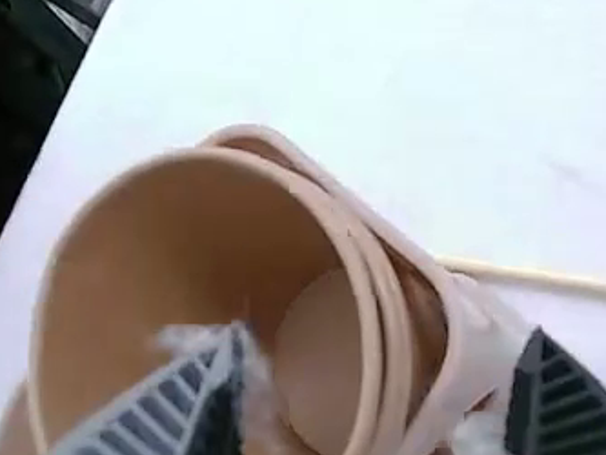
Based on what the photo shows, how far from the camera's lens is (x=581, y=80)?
30.4 cm

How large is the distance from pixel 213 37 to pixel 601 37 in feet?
0.571

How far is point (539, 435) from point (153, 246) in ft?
0.326

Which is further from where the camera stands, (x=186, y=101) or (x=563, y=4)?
(x=186, y=101)

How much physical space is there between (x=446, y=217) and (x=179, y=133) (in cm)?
13.8

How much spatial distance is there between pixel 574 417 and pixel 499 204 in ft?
0.669

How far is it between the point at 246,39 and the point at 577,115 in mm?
154

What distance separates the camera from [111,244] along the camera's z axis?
174 mm

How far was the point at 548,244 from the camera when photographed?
297mm

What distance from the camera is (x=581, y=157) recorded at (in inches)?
11.73

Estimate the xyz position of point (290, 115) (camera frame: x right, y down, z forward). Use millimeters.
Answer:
(-6, -49, 357)

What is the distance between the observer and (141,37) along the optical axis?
407 mm

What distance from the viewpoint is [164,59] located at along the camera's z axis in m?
0.397

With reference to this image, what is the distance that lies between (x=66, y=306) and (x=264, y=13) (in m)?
0.236

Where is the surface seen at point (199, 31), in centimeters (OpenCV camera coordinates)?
(-5.0, -9.4, 39.1)

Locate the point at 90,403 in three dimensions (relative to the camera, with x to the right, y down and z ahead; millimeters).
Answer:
(-45, 37, 174)

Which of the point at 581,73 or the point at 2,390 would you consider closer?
the point at 581,73

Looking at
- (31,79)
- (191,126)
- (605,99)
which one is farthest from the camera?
(31,79)

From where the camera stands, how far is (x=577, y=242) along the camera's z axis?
0.292 metres

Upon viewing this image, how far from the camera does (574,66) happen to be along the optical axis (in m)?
0.306

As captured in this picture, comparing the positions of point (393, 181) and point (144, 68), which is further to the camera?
point (144, 68)

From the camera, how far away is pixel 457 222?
0.314 meters

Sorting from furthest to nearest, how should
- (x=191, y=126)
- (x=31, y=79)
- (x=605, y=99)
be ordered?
(x=31, y=79) > (x=191, y=126) > (x=605, y=99)
